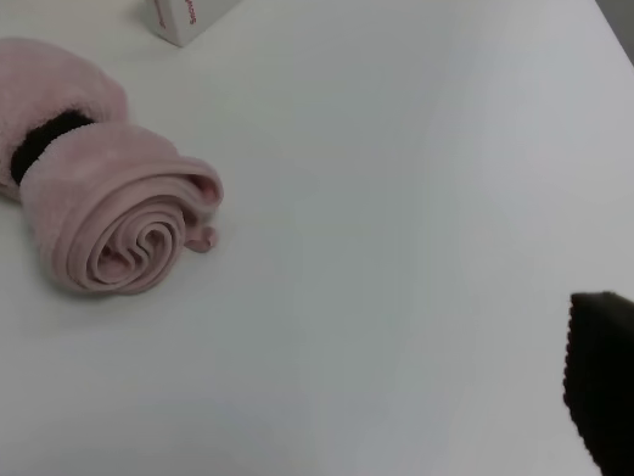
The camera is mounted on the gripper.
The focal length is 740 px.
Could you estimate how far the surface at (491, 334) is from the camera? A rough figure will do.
Approx. 33cm

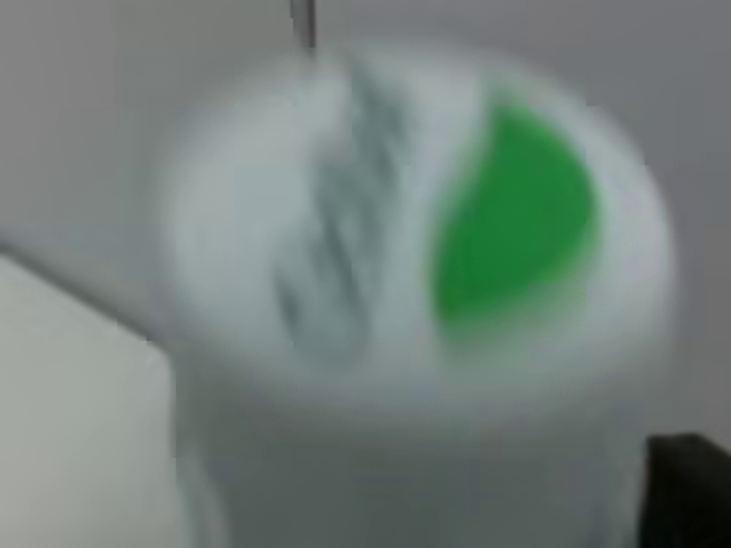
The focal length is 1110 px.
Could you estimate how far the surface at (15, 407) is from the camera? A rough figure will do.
Approx. 29cm

